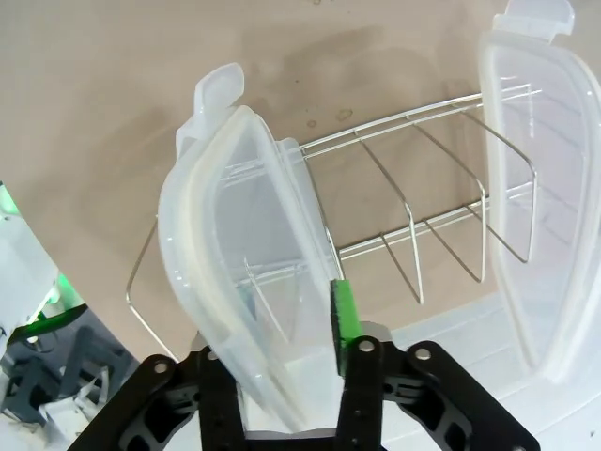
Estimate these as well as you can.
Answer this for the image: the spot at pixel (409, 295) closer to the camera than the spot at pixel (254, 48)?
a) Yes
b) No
b
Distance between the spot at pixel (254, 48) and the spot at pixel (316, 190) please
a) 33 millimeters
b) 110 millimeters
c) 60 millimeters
b
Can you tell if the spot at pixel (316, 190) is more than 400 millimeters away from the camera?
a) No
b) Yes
a
